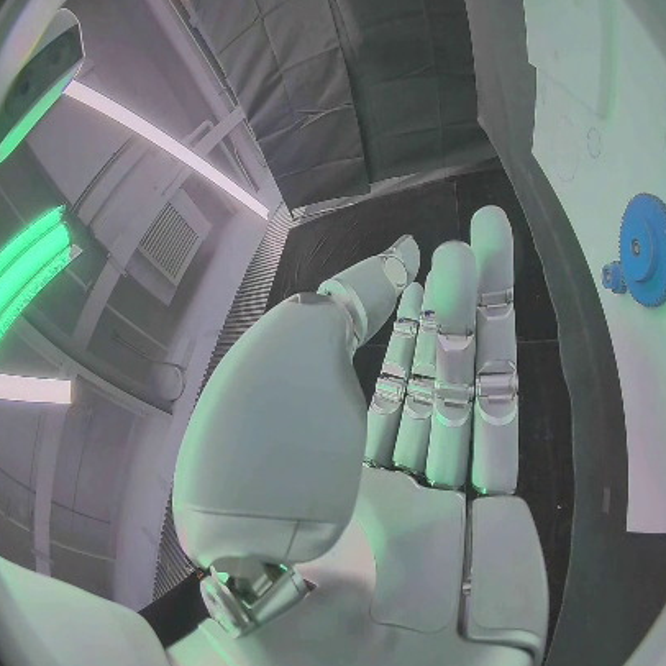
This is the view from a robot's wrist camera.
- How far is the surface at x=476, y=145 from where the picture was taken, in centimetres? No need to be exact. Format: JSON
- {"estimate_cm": 81}
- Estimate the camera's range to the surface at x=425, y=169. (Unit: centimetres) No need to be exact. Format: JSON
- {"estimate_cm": 102}
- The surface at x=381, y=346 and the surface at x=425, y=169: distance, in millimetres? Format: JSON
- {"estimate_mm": 862}
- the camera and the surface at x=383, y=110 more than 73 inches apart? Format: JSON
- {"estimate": false}
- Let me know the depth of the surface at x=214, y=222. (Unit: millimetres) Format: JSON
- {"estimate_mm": 1928}
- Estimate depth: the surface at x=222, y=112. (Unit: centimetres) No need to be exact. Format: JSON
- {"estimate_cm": 156}
